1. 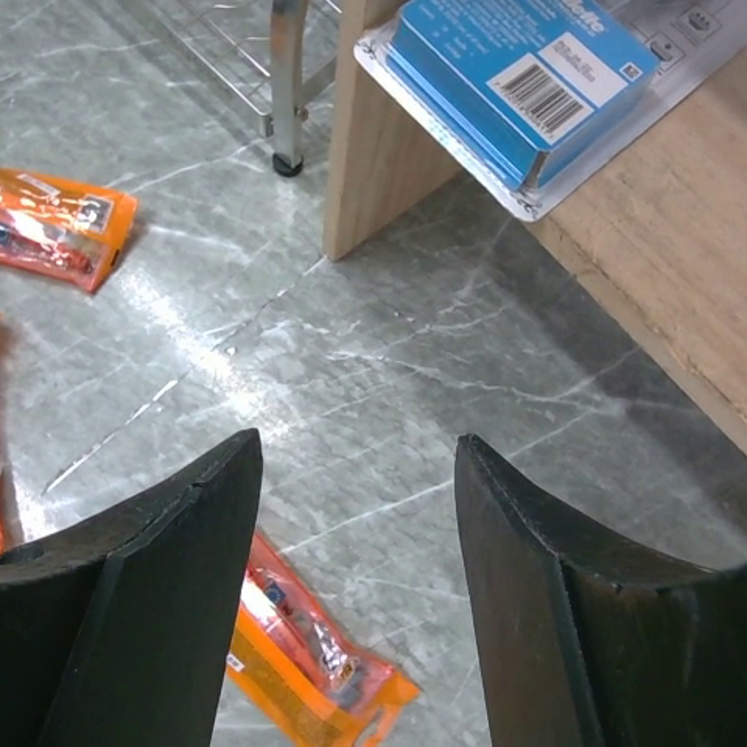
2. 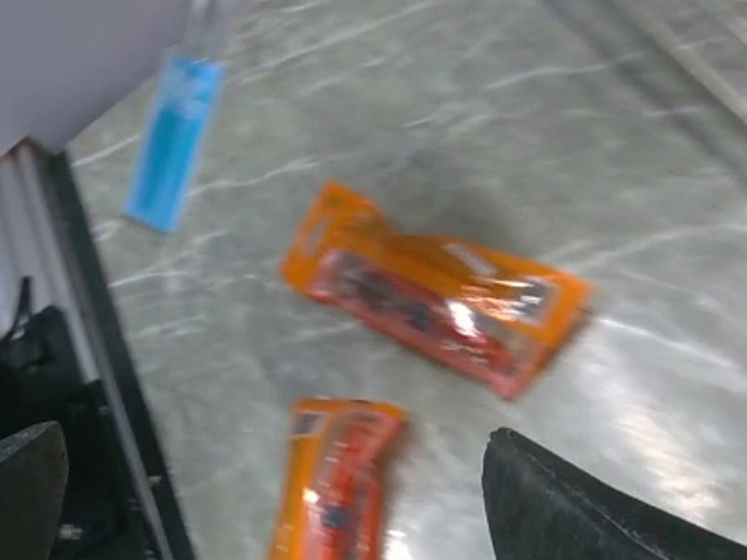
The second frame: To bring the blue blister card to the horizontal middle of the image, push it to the right.
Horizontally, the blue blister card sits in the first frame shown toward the right.
